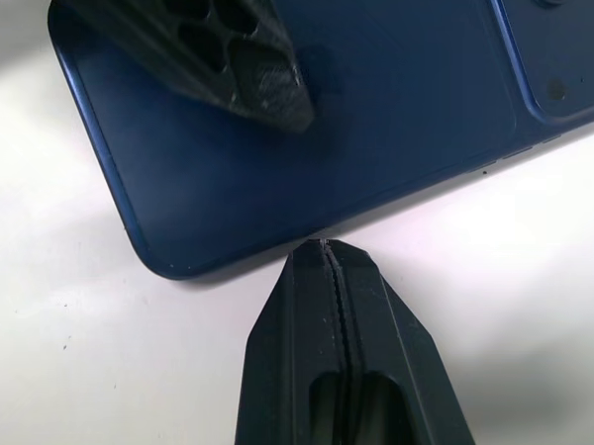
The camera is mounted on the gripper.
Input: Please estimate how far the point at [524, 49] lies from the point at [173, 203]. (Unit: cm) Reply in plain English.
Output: approx 9.9 cm
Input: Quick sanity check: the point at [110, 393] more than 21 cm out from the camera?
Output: No
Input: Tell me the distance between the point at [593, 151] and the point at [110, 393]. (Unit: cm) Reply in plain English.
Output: I get 14.7 cm.
